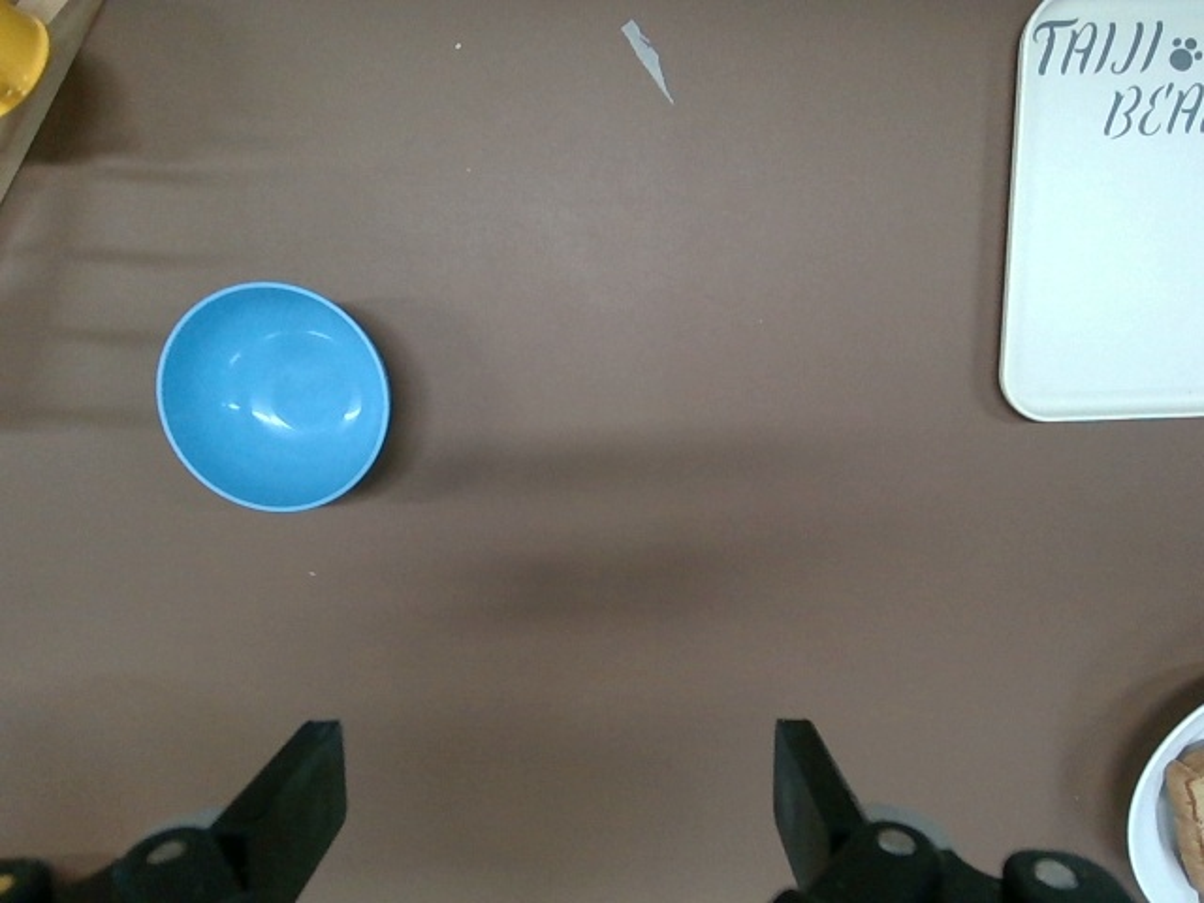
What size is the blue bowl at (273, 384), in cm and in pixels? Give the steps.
Real span ≈ 13.0 cm
Edges: (157, 396), (388, 396)
Span in pixels = 388 − 157 = 231 px
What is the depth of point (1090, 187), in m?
0.460
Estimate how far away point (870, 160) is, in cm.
45.7
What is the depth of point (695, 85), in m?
0.448
